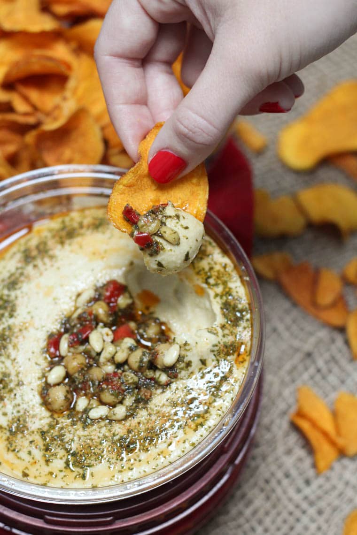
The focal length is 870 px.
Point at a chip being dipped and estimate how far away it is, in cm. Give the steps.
Position in the image: (161, 213)
Edges: (139, 144), (180, 270)
Size in the image = √((180 - 139)² + (270 - 144)²) = 133 px
Real size ≈ 4.8 cm
Distance = focal length × real size / size in the image = 870 × 4.8 / 133 = 31.4 cm
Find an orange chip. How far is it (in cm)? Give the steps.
Position in the image: (154, 191)
Edges: (112, 193), (207, 184)
Size in the image = √((207 - 112)² + (193 - 184)²) = 95 px
Real size ≈ 3.6 cm
Distance = focal length × real size / size in the image = 870 × 3.6 / 95 = 33.0 cm
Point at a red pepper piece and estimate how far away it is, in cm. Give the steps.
Position in the image: (112, 293)
Edges: (110, 310), (115, 280)
Size in the image = √((115 - 110)² + (310 - 280)²) = 30 px
Real size ≈ 1.2 cm
Distance = focal length × real size / size in the image = 870 × 1.2 / 30 = 34.8 cm
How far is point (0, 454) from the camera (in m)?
0.317
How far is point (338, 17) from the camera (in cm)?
28.3
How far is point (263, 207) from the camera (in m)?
0.464
